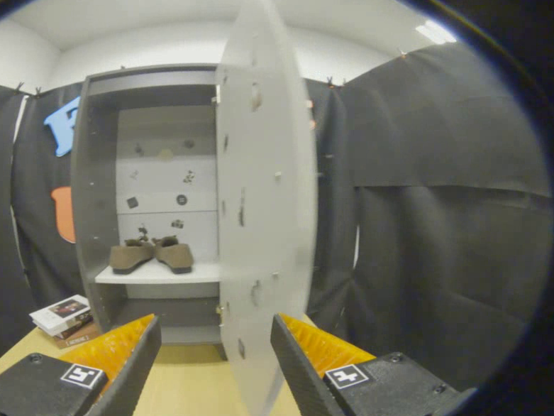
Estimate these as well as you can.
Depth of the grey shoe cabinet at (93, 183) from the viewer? 48.3 centimeters
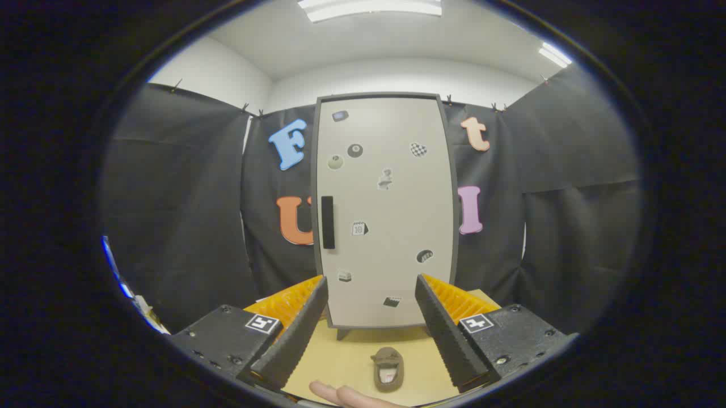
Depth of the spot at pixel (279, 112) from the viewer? 107.3 centimeters
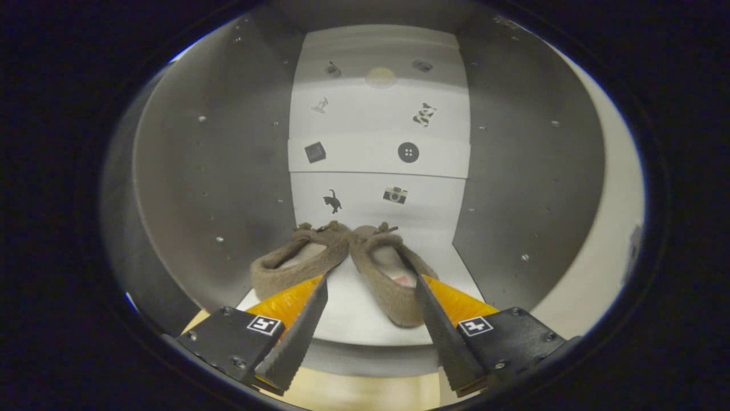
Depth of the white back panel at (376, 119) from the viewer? 29.4 centimeters
